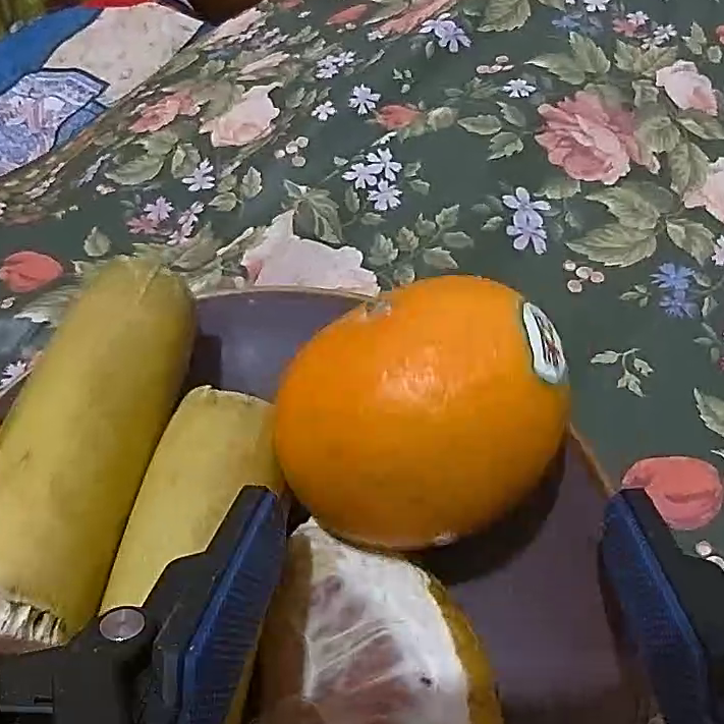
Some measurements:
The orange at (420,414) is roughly 6cm across.
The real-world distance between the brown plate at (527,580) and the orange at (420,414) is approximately 5cm.
